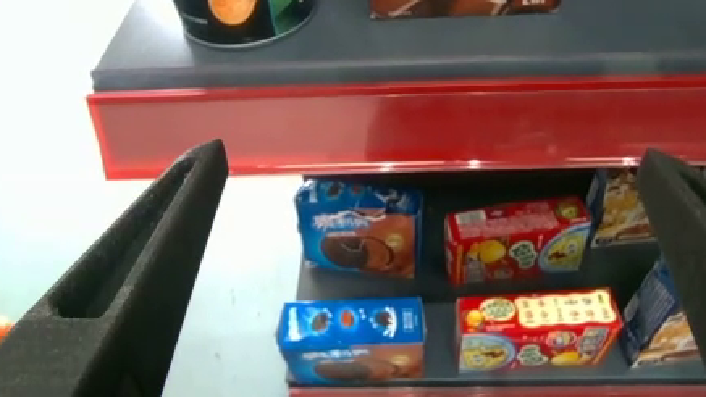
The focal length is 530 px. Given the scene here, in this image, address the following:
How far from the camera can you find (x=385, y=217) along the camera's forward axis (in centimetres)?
56.2

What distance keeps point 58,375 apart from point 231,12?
7.57 inches

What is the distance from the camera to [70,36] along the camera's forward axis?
1.841 m

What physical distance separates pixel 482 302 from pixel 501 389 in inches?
3.96

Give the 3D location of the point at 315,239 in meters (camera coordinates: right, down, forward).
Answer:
(-0.040, 0.046, 0.601)

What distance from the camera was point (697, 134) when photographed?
8.74 inches

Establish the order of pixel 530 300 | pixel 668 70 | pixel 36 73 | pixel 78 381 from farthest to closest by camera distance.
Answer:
pixel 36 73
pixel 530 300
pixel 668 70
pixel 78 381

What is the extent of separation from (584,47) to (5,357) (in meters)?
0.225

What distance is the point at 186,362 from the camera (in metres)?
1.103

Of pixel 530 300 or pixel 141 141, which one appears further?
pixel 530 300

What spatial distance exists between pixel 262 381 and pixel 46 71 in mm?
1298

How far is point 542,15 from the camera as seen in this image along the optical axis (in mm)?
239

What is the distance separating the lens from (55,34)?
1853 mm

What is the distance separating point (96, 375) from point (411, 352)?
444 millimetres

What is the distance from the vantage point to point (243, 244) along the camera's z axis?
1265mm

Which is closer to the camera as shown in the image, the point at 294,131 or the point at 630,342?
the point at 294,131

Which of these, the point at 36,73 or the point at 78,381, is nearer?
the point at 78,381

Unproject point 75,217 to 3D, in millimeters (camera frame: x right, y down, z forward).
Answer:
(-702, 47, 1386)

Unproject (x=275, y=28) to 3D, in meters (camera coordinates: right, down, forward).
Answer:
(-0.035, -0.078, 0.243)

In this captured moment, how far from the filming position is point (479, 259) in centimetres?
56.7

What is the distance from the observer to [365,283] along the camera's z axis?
0.613 metres

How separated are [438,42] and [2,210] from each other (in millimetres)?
1513

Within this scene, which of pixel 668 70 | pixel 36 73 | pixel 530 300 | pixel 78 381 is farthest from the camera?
pixel 36 73
